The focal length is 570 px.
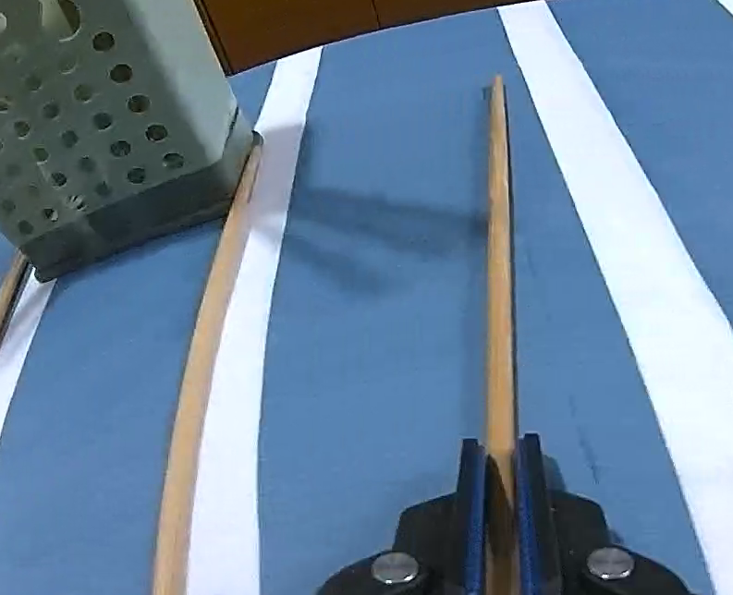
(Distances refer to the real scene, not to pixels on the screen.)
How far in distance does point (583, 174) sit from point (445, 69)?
10.8 centimetres

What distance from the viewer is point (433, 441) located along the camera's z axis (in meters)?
0.137

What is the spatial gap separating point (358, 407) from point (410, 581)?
3.03 inches

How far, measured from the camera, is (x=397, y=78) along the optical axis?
26.5 centimetres

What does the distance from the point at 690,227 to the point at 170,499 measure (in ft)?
0.572

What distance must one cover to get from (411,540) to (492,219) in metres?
0.114

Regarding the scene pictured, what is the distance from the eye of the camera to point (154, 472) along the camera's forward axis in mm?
159

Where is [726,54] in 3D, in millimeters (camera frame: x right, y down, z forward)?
(164, -120, 212)

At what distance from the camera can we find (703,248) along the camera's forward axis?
0.482 ft

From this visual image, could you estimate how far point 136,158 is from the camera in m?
0.209

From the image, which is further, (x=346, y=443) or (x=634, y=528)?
(x=346, y=443)

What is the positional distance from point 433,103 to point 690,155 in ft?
0.369

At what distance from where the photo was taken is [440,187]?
200 millimetres

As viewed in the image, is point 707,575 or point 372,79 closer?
point 707,575

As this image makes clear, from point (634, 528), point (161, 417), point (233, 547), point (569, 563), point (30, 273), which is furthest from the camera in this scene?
point (30, 273)

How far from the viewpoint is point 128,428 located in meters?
0.174

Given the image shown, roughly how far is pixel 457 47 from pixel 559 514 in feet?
0.809

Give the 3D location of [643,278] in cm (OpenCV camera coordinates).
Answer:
(7.8, -0.6, 14.7)

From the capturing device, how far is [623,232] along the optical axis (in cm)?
16.1

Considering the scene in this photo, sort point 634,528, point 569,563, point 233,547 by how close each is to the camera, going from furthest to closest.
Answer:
1. point 233,547
2. point 634,528
3. point 569,563

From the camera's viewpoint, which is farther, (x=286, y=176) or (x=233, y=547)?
(x=286, y=176)

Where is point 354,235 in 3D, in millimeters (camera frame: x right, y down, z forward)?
(-4, -21, 197)

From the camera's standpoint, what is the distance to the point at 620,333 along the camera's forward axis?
138 millimetres
